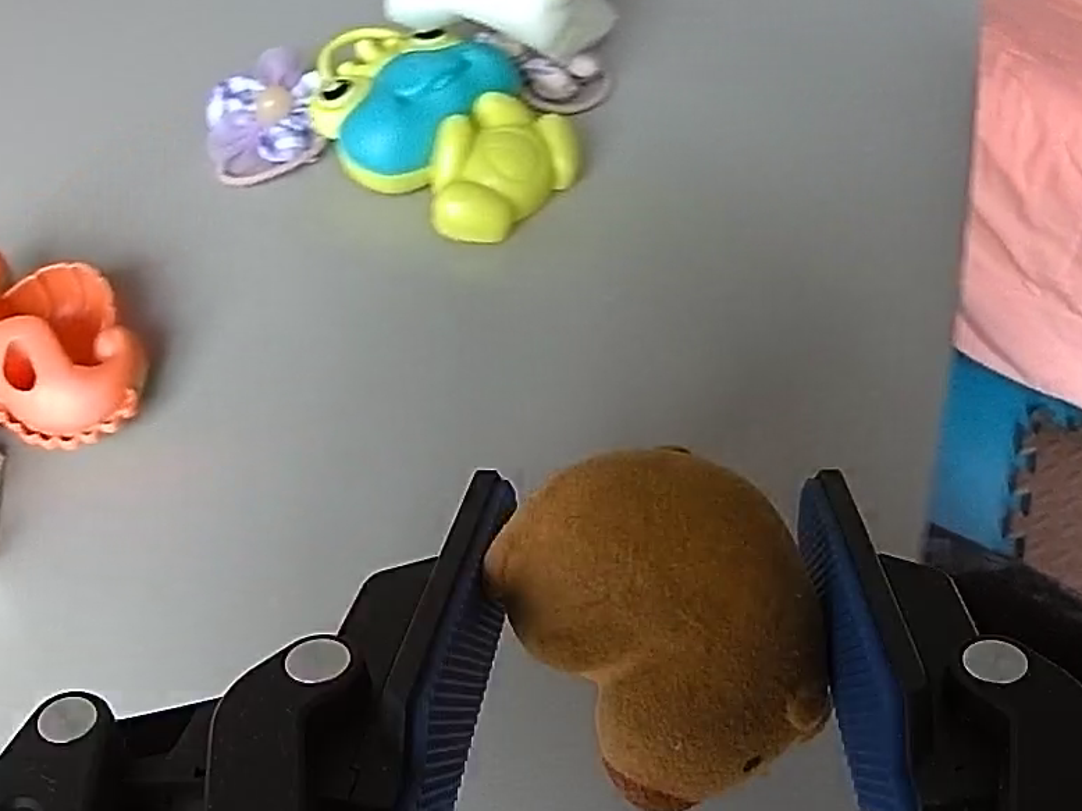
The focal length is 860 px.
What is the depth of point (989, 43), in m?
0.809
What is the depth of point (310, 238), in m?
0.214
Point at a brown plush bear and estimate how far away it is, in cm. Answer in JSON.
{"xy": [646, 572], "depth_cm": 9.3}
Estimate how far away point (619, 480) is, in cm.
10.2
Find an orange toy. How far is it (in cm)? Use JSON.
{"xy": [35, 358], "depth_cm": 15.4}
